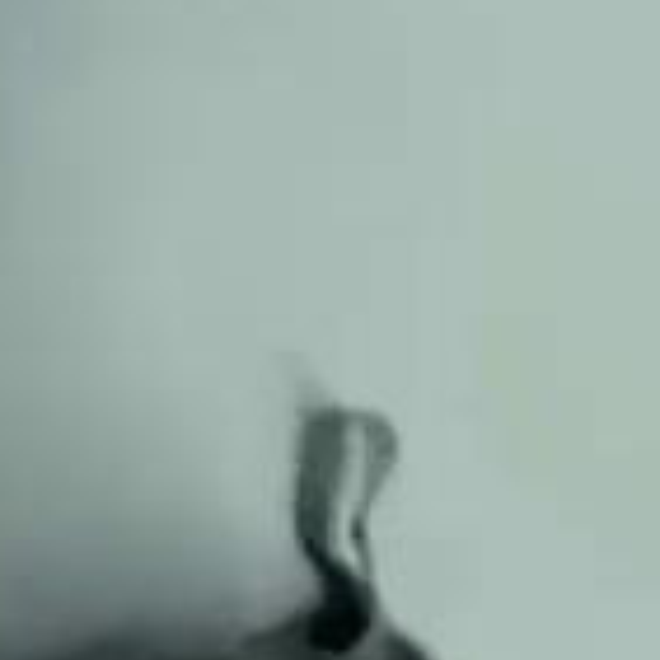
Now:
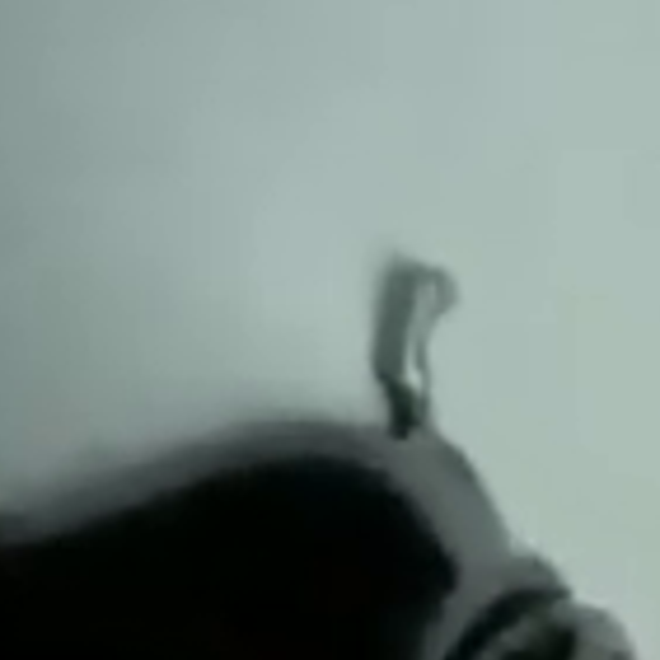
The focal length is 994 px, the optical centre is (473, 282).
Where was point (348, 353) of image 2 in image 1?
[265, 493]
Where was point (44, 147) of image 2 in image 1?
out of view
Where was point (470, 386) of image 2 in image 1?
[406, 504]
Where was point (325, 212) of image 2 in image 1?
[226, 316]
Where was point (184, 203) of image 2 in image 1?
[57, 320]
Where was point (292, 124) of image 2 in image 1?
[179, 205]
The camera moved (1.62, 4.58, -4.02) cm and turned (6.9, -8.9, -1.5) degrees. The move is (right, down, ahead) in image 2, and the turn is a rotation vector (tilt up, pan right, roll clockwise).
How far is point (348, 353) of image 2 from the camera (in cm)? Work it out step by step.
In image 1: (265, 493)
Lens distortion: too large to triangulate
Estimated depth ≈ 22.9 cm
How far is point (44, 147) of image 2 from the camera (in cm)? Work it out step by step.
In image 1: out of view, so can't triangulate
Estimated depth ≈ 21.6 cm
